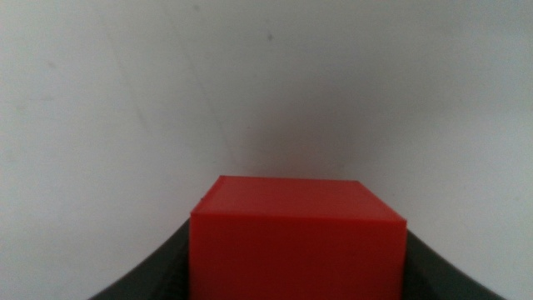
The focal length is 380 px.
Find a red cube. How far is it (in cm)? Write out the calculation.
Position in the image: (298, 238)
Edge pixels: (190, 237), (405, 237)
Size in the image = 405 - 190 = 215 px
True size ≈ 5.2 cm
Depth = focal length * true size / size in the image = 380 * 5.2 / 215 = 9.2 cm
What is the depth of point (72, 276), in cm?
15.0
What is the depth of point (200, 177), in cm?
14.9
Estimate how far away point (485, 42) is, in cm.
15.4
